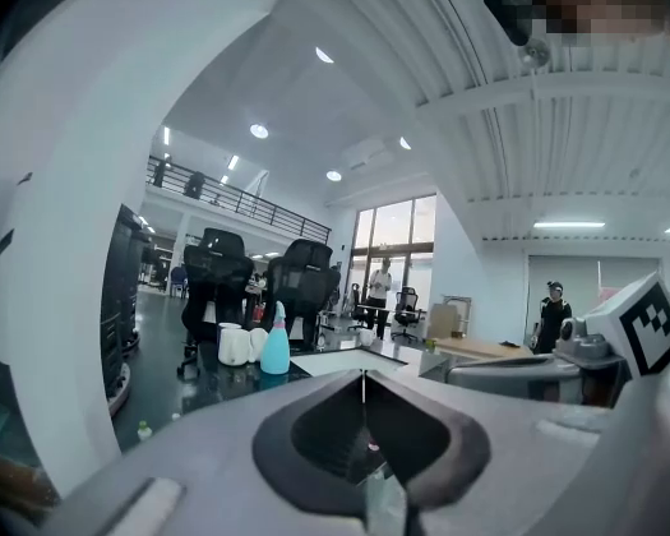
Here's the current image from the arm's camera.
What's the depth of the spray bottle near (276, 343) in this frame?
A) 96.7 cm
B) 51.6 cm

B

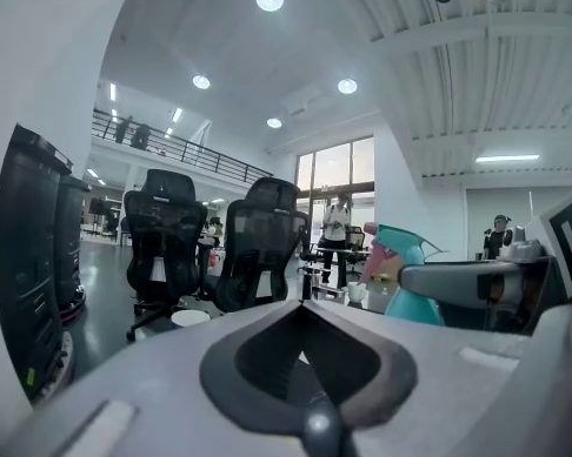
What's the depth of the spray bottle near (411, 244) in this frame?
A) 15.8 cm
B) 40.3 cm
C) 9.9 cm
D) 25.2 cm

A

